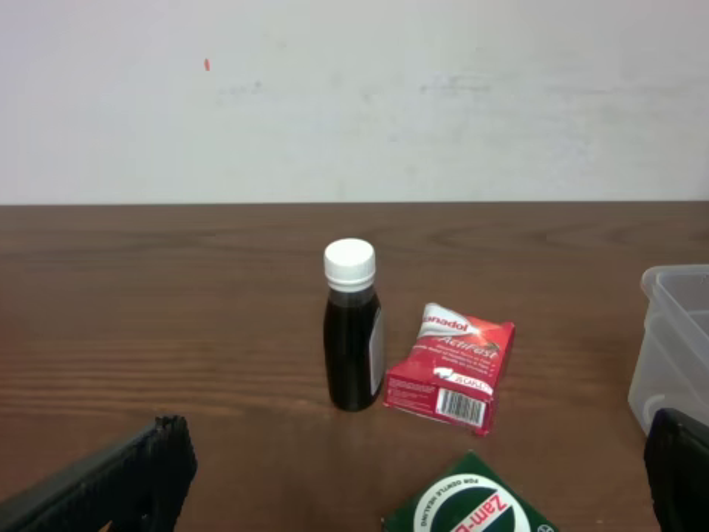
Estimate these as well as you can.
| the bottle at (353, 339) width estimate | 36mm |
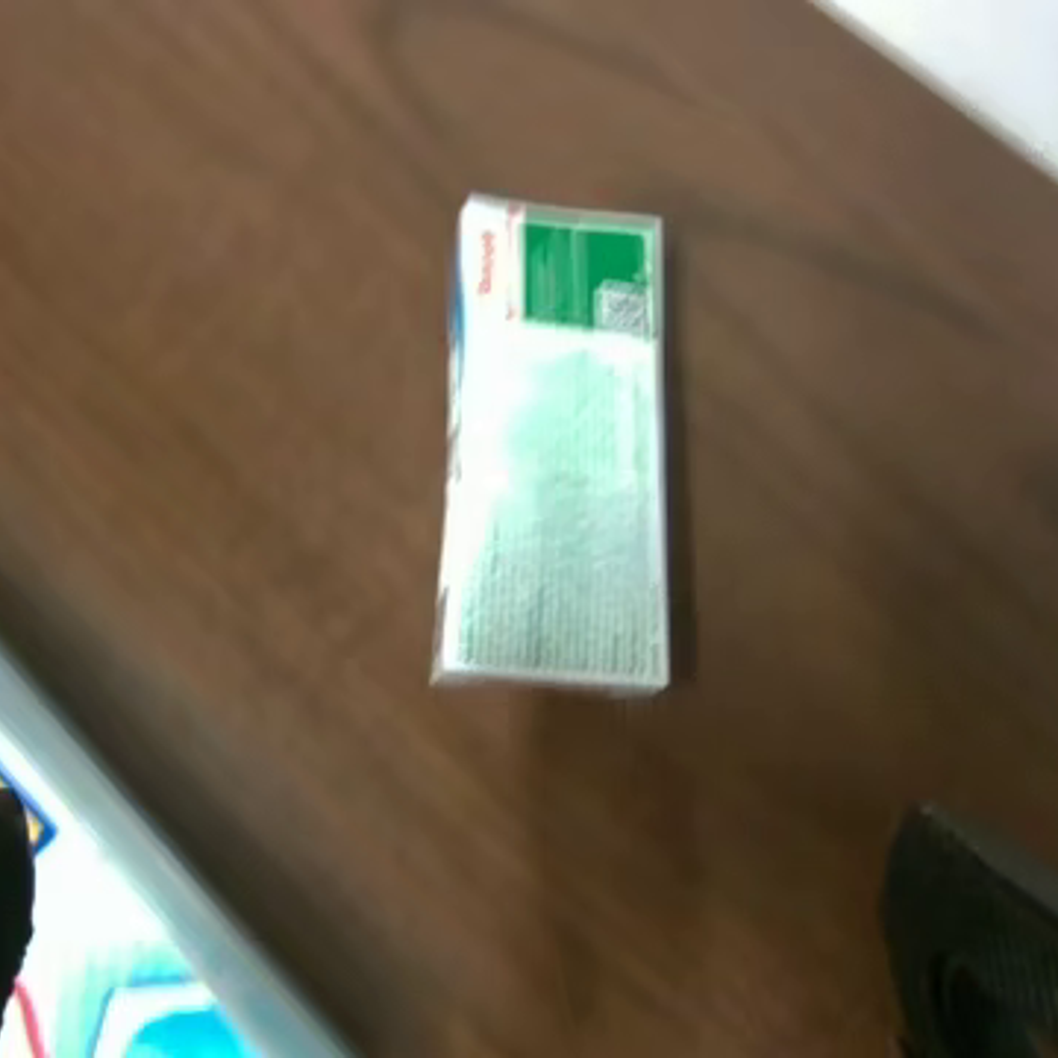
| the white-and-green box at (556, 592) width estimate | 50mm |
